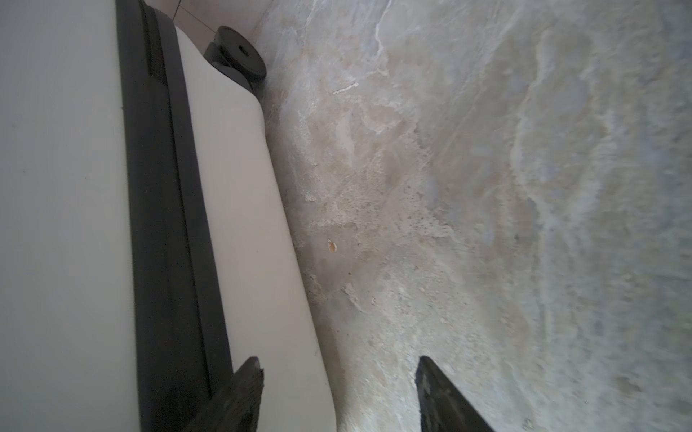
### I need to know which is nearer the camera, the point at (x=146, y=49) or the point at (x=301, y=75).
point at (x=146, y=49)

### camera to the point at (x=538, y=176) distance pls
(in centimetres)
12.2

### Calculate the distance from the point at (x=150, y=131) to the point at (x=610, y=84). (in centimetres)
21.7

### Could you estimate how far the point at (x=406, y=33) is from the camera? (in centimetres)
17.7

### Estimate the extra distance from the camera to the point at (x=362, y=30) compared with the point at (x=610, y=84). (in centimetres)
9.4

